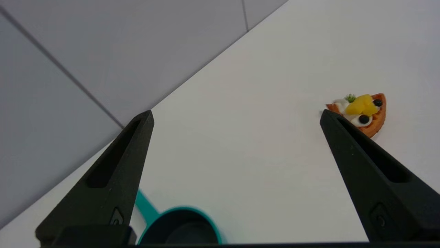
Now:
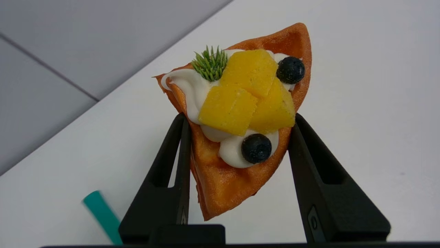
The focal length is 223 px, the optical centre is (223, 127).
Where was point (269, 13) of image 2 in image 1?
[254, 56]
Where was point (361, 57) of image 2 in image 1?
[323, 73]
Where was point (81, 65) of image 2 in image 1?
[121, 97]
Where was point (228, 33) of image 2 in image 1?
[225, 71]
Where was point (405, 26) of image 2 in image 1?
[351, 50]
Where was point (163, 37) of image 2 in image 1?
[178, 78]
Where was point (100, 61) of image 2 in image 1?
[134, 95]
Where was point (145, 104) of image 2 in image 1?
[165, 124]
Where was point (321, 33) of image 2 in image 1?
[292, 62]
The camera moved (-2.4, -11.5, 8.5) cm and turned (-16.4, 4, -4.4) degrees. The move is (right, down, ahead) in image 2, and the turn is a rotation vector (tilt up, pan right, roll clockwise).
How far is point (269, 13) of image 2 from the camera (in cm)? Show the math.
In image 1: (254, 56)
Lens distortion: small
Corrected for the turn = (254, 56) rotated by (16.4, -4, 4.4) degrees = (250, -20)
Disparity in y = -20 − 13 = -33 px
Pixels from centre = -20 − 127 = -147 px
Depth = (focal length × move down − pixels from centre × move ahead) ÷ disparity = (223 × (-11.5) − (-147) × 8.5) ÷ (-33) = (-2564.5 − (-1249.5)) ÷ (-33) = -1315 ÷ (-33) = 39.8 cm
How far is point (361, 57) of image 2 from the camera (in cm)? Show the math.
In image 1: (323, 73)
Lens distortion: small
Corrected for the turn = (323, 73) rotated by (16.4, -4, 4.4) degrees = (322, 10)
Disparity in y = 10 − 57 = -47 px
Pixels from centre = 10 − 127 = -117 px
Depth = (focal length × move down − pixels from centre × move ahead) ÷ disparity = (223 × (-11.5) − (-117) × 8.5) ÷ (-47) = (-2564.5 − (-994.5)) ÷ (-47) = -1570 ÷ (-47) = 33.4 cm
